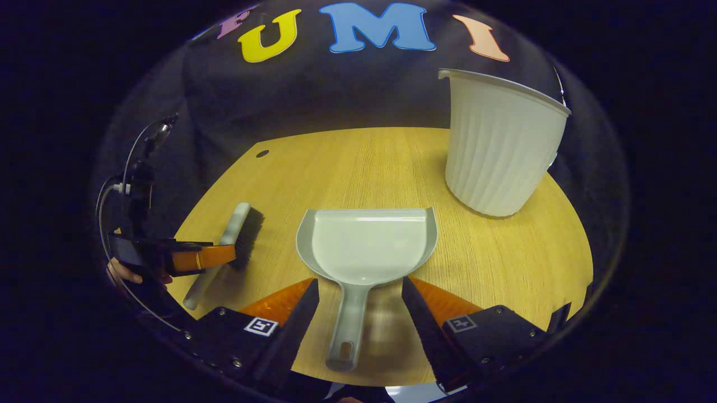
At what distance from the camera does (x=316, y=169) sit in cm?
37.4

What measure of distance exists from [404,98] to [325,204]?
435 millimetres

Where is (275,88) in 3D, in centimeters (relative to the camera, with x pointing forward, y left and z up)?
(41.8, 25.7, 48.5)

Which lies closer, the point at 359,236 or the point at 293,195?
the point at 359,236

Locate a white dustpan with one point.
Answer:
[369, 246]

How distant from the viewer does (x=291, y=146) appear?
19.28 inches

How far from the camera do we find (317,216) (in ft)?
0.856

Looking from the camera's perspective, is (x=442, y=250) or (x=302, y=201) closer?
(x=442, y=250)

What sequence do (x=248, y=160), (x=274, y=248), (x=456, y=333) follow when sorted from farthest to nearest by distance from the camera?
(x=248, y=160) > (x=274, y=248) > (x=456, y=333)

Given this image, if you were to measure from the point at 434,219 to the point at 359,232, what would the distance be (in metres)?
0.098

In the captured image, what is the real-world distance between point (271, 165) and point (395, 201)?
0.335 m

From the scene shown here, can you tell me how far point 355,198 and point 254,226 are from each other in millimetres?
180

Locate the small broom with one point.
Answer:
[238, 234]

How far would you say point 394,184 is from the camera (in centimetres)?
30.7

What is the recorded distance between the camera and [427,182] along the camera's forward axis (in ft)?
0.989

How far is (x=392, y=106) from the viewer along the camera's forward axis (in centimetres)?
44.5

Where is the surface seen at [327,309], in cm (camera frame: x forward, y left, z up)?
(17.8, 2.8, -11.3)

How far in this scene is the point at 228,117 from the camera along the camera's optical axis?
1.651ft

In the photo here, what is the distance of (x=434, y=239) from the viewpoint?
20.0cm
